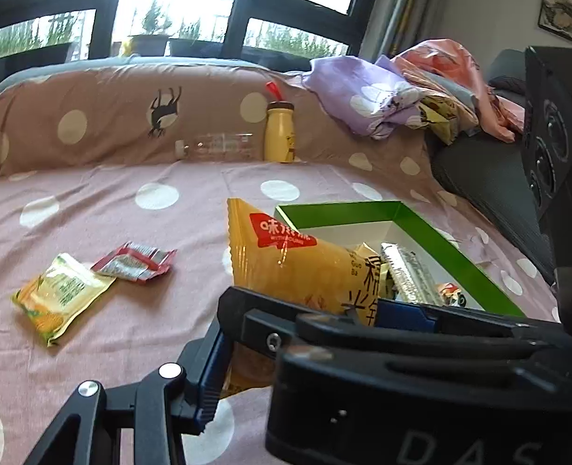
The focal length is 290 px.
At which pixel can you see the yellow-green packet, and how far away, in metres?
(62, 299), 0.202 metres

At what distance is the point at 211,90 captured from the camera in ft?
1.78

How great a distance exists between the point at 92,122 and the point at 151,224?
318 mm

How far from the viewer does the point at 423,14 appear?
0.99m

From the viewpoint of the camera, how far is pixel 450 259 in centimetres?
31.9

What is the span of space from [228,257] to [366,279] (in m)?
0.22

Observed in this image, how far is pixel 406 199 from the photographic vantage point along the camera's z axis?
24.24 inches

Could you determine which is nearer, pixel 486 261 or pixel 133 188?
pixel 133 188

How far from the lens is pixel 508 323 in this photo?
0.08m

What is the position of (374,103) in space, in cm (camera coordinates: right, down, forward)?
(21.2, -31.4, 62.0)

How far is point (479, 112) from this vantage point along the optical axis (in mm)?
662

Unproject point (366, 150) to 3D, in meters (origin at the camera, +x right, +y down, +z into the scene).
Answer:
(0.217, -0.223, 0.731)

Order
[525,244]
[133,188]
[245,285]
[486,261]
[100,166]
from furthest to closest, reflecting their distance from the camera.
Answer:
1. [525,244]
2. [486,261]
3. [100,166]
4. [133,188]
5. [245,285]

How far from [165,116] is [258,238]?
0.53 metres

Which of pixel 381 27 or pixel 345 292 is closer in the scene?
pixel 345 292

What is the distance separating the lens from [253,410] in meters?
0.18

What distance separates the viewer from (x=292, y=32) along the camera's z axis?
1.16 meters

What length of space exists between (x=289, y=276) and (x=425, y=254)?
0.31m
